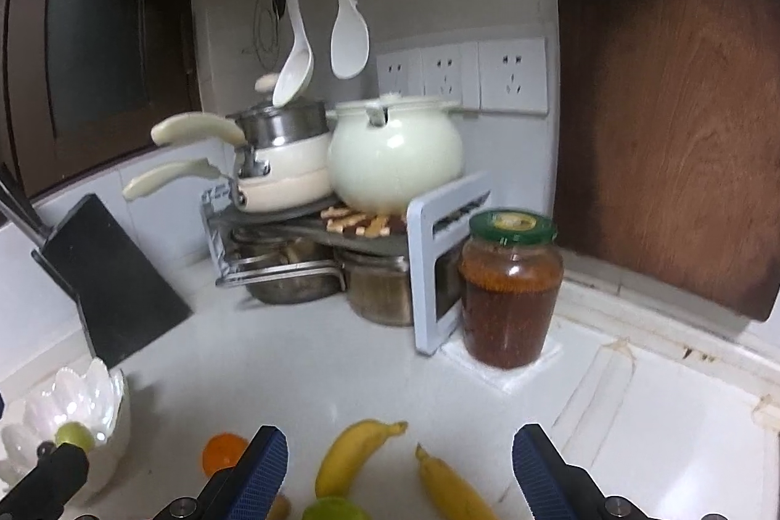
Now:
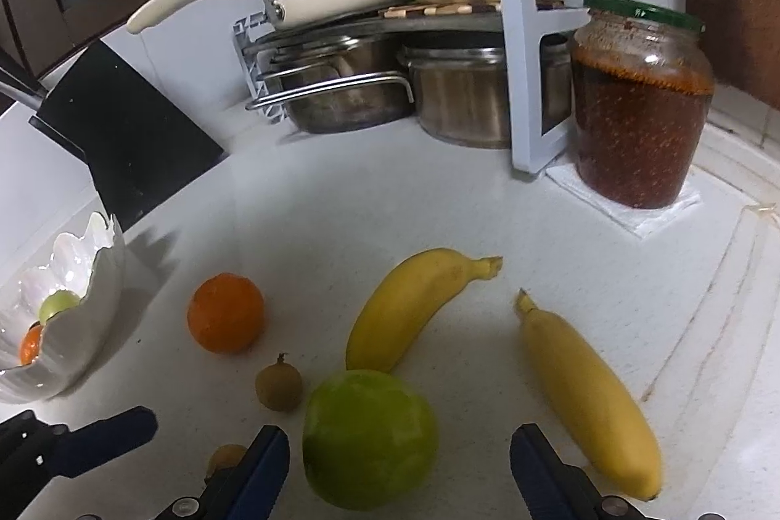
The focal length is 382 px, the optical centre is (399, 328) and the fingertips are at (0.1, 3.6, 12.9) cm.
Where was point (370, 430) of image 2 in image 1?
out of view
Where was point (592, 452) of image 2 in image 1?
out of view
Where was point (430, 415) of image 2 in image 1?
[368, 519]
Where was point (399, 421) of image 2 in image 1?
out of view
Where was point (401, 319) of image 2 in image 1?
[347, 465]
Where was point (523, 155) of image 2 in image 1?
[423, 342]
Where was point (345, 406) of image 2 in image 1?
[321, 512]
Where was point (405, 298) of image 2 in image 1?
[348, 452]
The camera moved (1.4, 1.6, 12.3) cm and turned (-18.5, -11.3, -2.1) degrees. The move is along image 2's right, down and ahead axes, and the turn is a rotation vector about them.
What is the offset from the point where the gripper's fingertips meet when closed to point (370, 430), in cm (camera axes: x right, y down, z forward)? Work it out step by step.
In image 1: out of view, so can't triangulate
Depth ≈ 11.5 cm
Right of the camera = (x − centre x) × depth ÷ focal length = (370 − 399) × 11.5 ÷ 382 = -0.9 cm
Down from the camera = (y − centre y) × depth ÷ focal length = (430 − 328) × 11.5 ÷ 382 = 3.1 cm
Offset = (right, down, depth) − fingertips = (-0.9, 3.1, 11.5) − (0.1, 3.6, 12.9) = (-1.0, -0.5, -1.4) cm
Would closing now pinch that exact spot? yes
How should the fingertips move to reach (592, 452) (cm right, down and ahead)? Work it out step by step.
In image 1: out of view, so can't triangulate
Depth ≈ 12.6 cm
Right of the camera ≈ 7.4 cm
Down from the camera ≈ 4.7 cm
Offset = (right, down, depth) − fingertips = (7.4, 4.7, 12.6) − (0.1, 3.6, 12.9) = (7.3, 1.1, -0.3) cm
Would closing now pinch that exact spot? no
